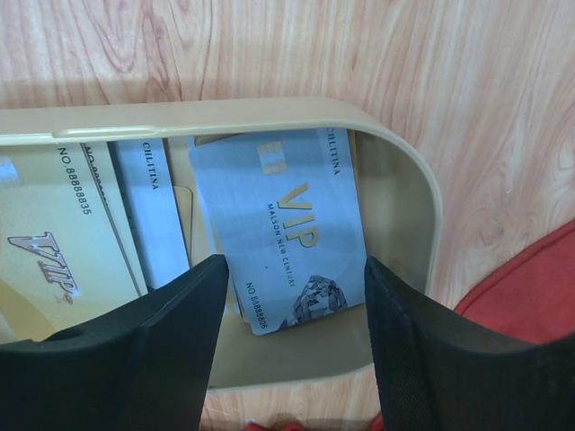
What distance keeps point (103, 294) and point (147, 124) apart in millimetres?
86

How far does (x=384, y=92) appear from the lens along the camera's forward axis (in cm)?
14.3

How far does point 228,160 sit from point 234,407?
0.499 ft

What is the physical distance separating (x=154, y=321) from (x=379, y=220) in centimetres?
9.9

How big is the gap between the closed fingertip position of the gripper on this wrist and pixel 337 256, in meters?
0.018

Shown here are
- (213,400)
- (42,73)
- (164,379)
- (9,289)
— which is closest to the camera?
(164,379)

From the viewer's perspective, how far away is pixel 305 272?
151 mm

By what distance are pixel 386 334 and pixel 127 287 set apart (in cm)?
10.6

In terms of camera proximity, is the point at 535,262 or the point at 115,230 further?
the point at 535,262

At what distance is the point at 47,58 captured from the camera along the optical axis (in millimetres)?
131

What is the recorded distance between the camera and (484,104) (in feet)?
0.483

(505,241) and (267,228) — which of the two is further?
(505,241)

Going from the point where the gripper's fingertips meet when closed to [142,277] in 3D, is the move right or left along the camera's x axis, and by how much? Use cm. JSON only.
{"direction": "left", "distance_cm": 5.9}

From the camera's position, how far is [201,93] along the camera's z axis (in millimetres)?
139

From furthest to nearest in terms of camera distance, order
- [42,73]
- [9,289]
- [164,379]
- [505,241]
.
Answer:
[505,241] > [9,289] > [42,73] > [164,379]

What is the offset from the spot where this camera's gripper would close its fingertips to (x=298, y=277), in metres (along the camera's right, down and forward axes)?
(0.003, 0.005, 0.002)

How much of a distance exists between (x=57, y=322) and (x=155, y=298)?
0.089 m

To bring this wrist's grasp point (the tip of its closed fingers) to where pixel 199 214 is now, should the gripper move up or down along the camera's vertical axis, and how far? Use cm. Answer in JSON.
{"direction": "up", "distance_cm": 1.9}

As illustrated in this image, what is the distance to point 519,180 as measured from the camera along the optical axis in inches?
6.45

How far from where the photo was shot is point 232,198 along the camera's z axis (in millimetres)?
138

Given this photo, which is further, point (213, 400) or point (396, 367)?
point (213, 400)

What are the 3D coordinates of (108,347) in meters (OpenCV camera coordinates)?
(-0.030, 0.022, 0.065)

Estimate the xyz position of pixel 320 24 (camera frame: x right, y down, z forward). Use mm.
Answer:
(11, -65, 131)

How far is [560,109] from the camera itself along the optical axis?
0.150 m

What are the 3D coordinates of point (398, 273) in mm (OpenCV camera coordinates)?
(44, 23, 151)

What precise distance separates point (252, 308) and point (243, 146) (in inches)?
2.53

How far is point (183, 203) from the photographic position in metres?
0.146
